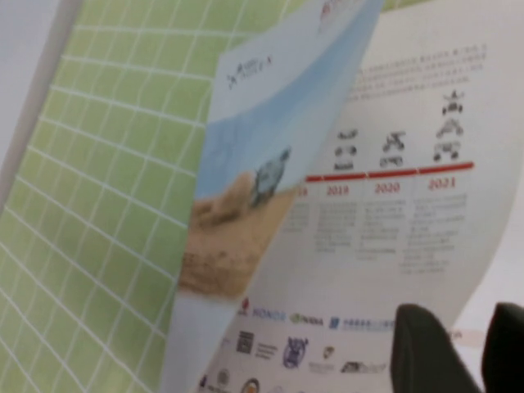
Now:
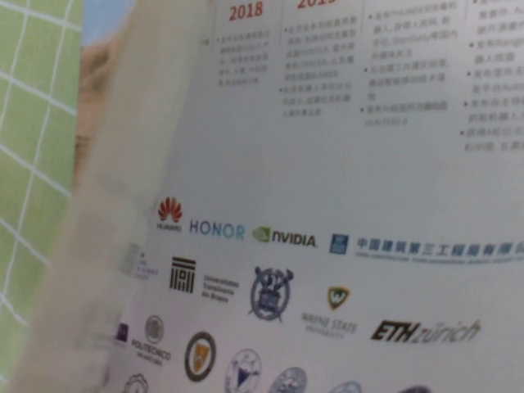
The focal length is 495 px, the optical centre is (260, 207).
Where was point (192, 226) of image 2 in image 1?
[254, 312]
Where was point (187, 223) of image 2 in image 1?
[251, 310]
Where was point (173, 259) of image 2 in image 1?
[240, 332]
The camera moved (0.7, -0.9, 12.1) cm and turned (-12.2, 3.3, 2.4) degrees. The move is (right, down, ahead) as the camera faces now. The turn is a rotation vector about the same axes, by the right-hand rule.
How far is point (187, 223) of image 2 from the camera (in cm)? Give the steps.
Match in image 1: (251, 310)
Lens distortion: small
Without the rotation = (251, 310) rotated by (12.2, -3.3, -2.4) degrees = (225, 204)
Shift in x = 225 - 187 = 38 px
Pixels from centre = 225 - 260 = -35 px
Depth = (focal length × move right - pixels from centre × move ahead) / shift = (495 × 0.7 - (-35) × 12.1) / 38 = (346.5 - (-423.5)) / 38 = 770 / 38 = 20.3 cm
